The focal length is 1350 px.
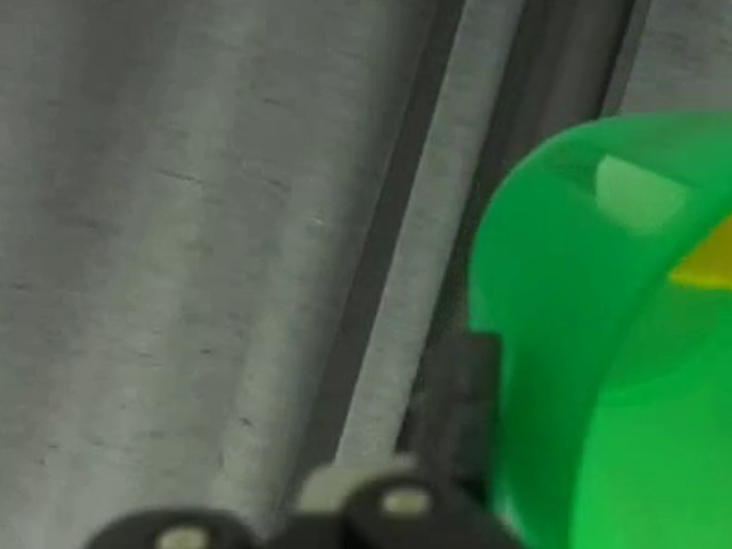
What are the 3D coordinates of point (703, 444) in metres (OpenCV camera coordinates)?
(0.052, 0.027, 0.206)

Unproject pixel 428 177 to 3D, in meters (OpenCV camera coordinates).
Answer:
(0.058, -0.087, 1.212)

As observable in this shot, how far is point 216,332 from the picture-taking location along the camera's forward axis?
51.04 inches

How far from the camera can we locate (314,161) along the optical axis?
1.264 metres

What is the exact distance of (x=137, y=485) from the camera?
1320 millimetres

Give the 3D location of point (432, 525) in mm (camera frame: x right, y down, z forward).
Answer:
(6, 22, 117)

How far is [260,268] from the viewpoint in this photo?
50.43 inches

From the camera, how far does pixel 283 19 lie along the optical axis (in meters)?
1.278

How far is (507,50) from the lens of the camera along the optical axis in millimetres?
1197

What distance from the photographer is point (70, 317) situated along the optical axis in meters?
1.353

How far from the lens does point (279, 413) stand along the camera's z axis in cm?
127.1

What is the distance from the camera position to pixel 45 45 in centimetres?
137.4
